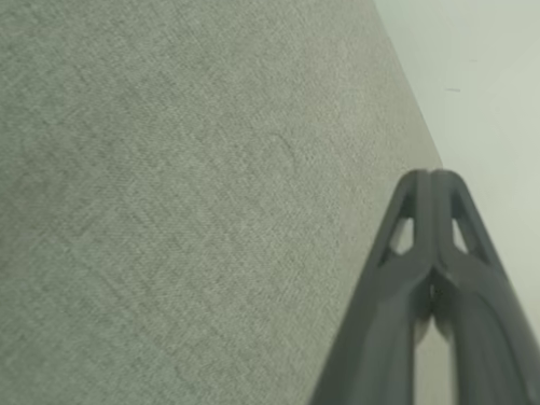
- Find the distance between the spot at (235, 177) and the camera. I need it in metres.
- Approximately 0.213 metres
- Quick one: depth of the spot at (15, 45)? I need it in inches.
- Approximately 6.1 inches
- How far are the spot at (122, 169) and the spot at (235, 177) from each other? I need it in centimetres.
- Approximately 4.8 centimetres
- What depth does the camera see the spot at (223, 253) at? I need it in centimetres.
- Approximately 20.3 centimetres
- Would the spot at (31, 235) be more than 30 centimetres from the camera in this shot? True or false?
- False
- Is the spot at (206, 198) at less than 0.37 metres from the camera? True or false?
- True
